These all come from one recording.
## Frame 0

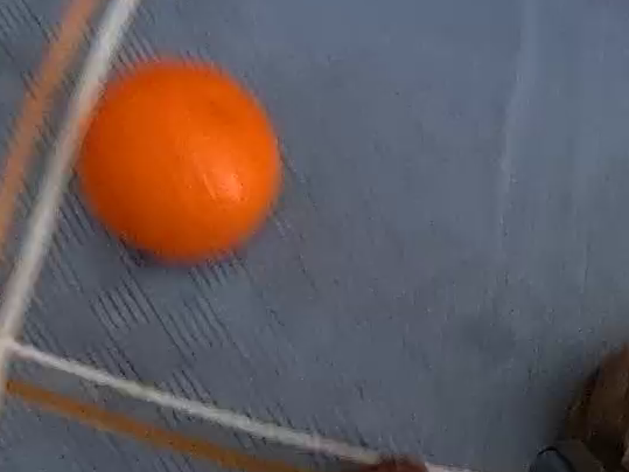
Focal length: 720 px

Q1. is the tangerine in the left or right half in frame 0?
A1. Left

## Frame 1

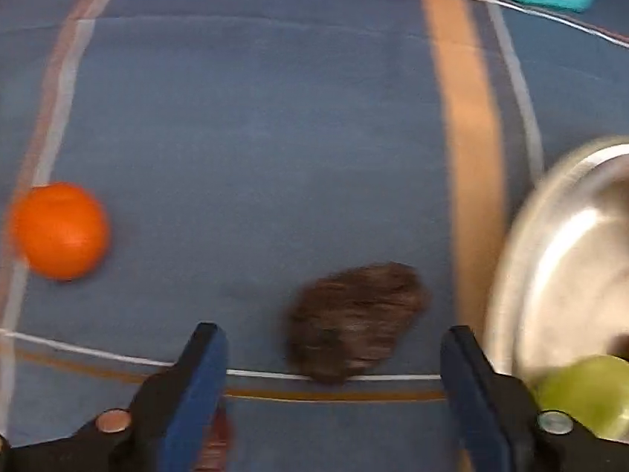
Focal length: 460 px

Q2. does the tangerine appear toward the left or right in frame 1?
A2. Left

